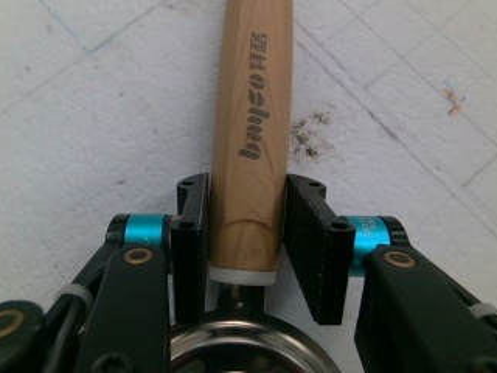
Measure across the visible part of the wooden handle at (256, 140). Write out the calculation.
Actual size ≈ 2.0 cm
Endpoints: (215, 138), (288, 143)
Size in pixels = √((288 - 215)² + (143 - 138)²) = 73 px
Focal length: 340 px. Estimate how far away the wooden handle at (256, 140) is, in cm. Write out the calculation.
Depth = focal length · actual size / size in pixels = 340 · 2.0 / 73 = 9.3 cm
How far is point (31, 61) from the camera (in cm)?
12.9
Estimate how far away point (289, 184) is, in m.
0.091
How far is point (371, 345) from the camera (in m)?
0.068
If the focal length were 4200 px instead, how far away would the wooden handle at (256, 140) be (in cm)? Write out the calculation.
Depth = focal length · actual size / size in pixels = 4200 · 2.0 / 73 = 115.1 cm
